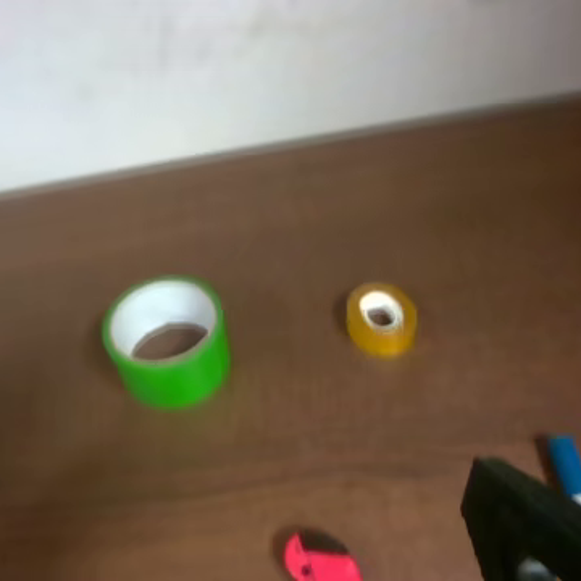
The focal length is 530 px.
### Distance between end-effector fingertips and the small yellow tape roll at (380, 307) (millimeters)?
About 349 millimeters.

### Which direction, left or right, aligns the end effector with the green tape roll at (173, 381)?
Left.

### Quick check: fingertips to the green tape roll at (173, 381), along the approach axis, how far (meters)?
0.236 meters or so.

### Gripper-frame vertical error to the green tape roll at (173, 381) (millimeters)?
The up/down move of the end effector in its own frame that lines it up with the green tape roll at (173, 381) is 141 millimeters down.

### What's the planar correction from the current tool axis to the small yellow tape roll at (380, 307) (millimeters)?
Shift 128 millimeters to the right and 116 millimeters down.

